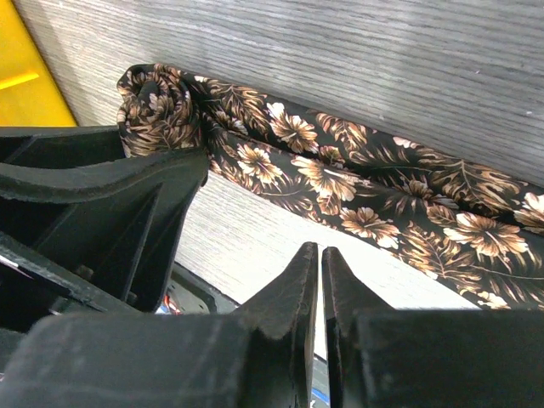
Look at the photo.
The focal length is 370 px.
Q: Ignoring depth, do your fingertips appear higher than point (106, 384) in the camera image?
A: Yes.
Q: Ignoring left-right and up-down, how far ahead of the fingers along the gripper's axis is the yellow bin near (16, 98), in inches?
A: 5.2 inches.
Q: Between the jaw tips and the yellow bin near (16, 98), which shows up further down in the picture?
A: In the picture, the jaw tips appear further down.
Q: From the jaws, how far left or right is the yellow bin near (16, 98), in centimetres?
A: 20.4 centimetres left, approximately.
